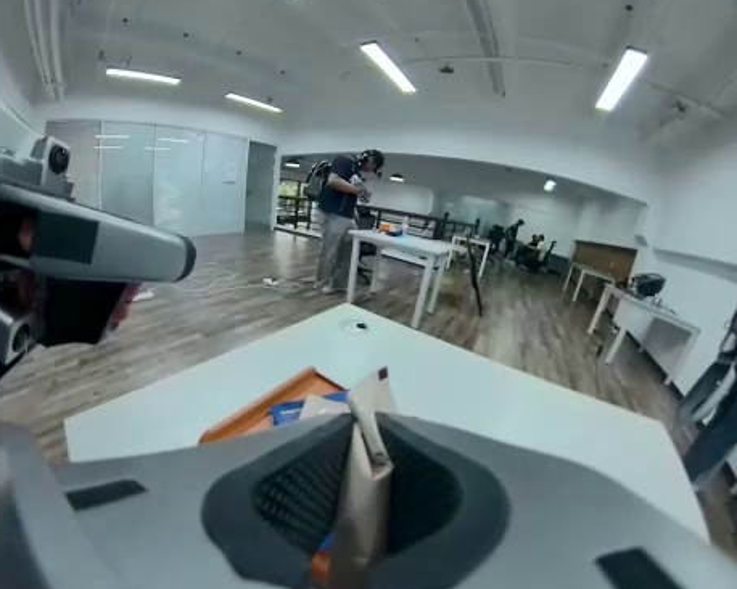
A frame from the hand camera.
In camera coordinates, the spot at (164,192) has a depth of three hundred seventy-six centimetres.
In camera coordinates, the spot at (562,224) has a depth of four hundred sixty-two centimetres.
In camera coordinates, the tray at (263,414) has a depth of nineteen centimetres.
In camera coordinates, the spot at (221,401) has a depth of twenty-seven centimetres.
In camera coordinates, the spot at (200,287) has a depth of two hundred twenty-nine centimetres.
In camera coordinates, the spot at (346,321) has a depth of fifty-four centimetres.
The spot at (562,224) and the tray at (263,414) are six hundred fifty-eight centimetres apart.
